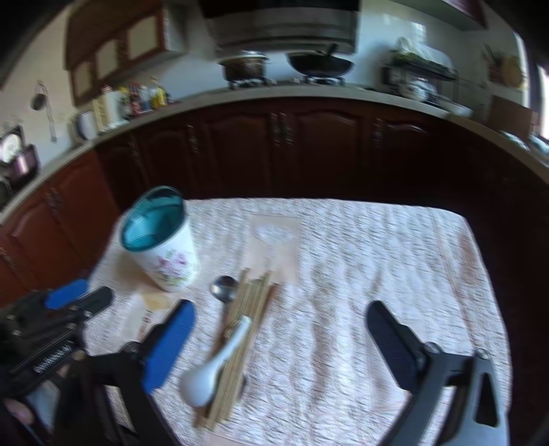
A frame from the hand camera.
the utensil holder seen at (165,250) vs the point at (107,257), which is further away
the point at (107,257)
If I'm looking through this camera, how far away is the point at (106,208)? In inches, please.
41.8 inches
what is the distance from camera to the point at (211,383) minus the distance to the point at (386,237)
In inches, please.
-5.8 inches
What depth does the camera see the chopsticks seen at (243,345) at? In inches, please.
9.8 inches
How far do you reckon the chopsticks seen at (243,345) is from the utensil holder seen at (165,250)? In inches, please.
6.6 inches
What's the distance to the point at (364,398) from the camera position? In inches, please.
7.3 inches
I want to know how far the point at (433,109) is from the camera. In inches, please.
23.2 inches
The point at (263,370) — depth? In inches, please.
9.0 inches
